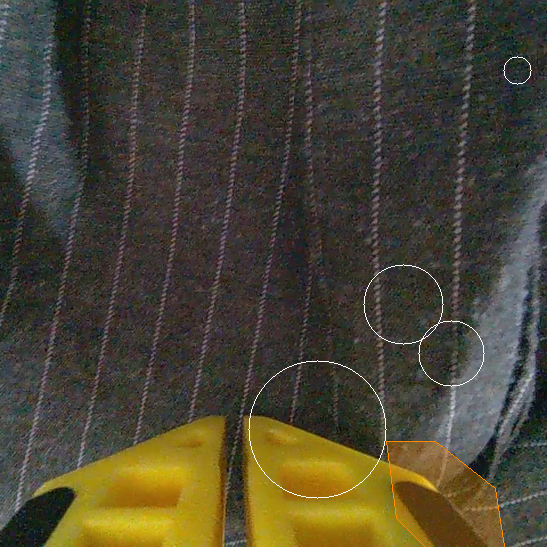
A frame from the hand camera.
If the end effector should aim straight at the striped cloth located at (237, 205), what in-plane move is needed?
0.0 in right and 1.6 in up to line up with the striped cloth located at (237, 205).
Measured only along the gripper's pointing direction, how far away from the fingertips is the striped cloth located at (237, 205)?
Approximately 1.2 in.
